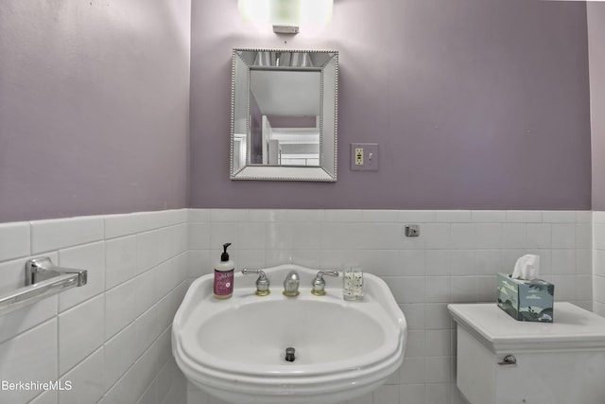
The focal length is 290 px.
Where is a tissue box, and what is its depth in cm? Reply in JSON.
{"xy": [526, 298], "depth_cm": 89.5}
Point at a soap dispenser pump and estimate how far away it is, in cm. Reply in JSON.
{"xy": [224, 275], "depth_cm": 92.8}
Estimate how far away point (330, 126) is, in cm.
104.0
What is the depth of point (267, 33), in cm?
104.7
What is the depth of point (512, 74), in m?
1.082
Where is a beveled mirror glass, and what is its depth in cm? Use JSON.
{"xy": [284, 114], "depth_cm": 103.6}
